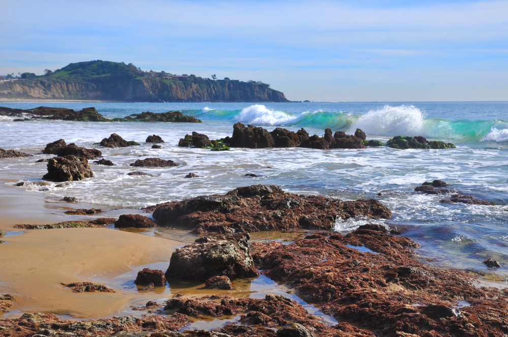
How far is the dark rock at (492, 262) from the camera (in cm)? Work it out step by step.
Edges: (485, 260), (498, 267)
Physical size: about 19.6 cm
Size in the image = sqrt((498 - 485)^2 + (267 - 260)^2) = 15 px
Focal length: about 400 px
Distance = focal length * physical size / size in the image = 400 * 19.6 / 15 = 522.7 cm
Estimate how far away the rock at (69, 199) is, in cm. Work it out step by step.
Edges: (62, 199), (77, 200)
Physical size: about 31.0 cm
Size in the image = sqrt((77 - 62)^2 + (200 - 199)^2) = 15 px
Distance = focal length * physical size / size in the image = 400 * 31.0 / 15 = 826.7 cm
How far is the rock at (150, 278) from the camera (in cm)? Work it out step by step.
Edges: (136, 277), (166, 279)
Physical size: about 32.5 cm
Size in the image = sqrt((166 - 136)^2 + (279 - 277)^2) = 30 px
Distance = focal length * physical size / size in the image = 400 * 32.5 / 30 = 433.3 cm
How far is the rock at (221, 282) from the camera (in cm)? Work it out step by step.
Edges: (205, 283), (231, 283)
Physical size: about 28.7 cm
Size in the image = 231 - 205 = 26 px
Distance = focal length * physical size / size in the image = 400 * 28.7 / 26 = 441.5 cm
